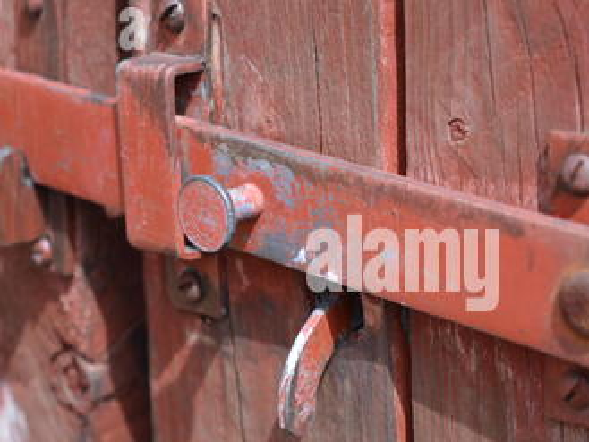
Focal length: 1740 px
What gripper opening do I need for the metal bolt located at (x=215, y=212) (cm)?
2.3
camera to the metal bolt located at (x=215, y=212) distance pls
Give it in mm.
569
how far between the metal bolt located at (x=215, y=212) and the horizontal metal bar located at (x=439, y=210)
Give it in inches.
3.2
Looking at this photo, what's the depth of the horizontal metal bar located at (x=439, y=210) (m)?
0.533
